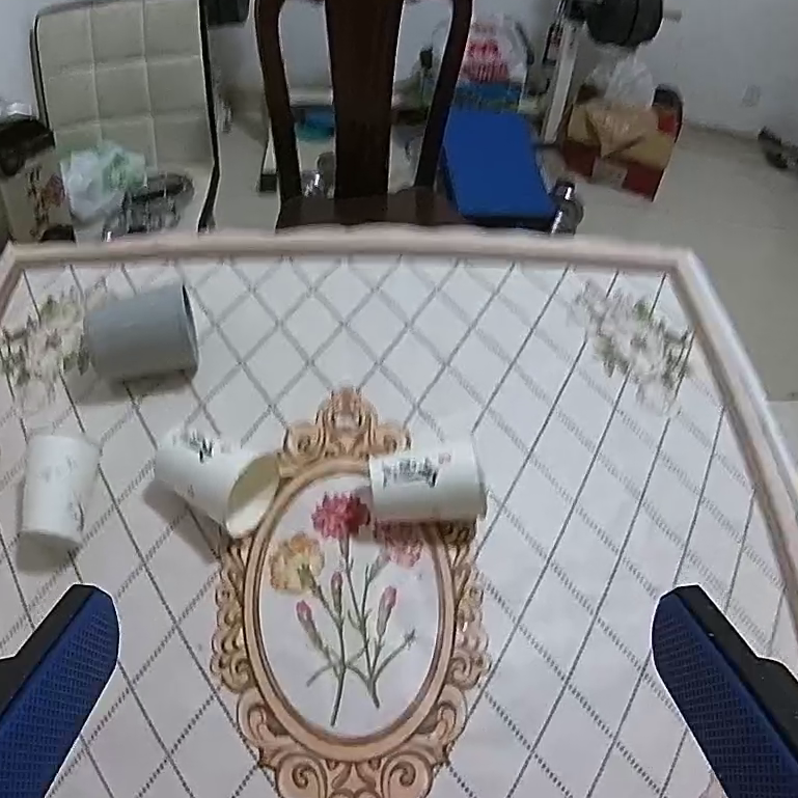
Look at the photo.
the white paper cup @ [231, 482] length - 10.6 cm
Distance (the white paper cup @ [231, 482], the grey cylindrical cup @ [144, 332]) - 18.6 cm
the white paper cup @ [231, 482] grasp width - 6.3 cm
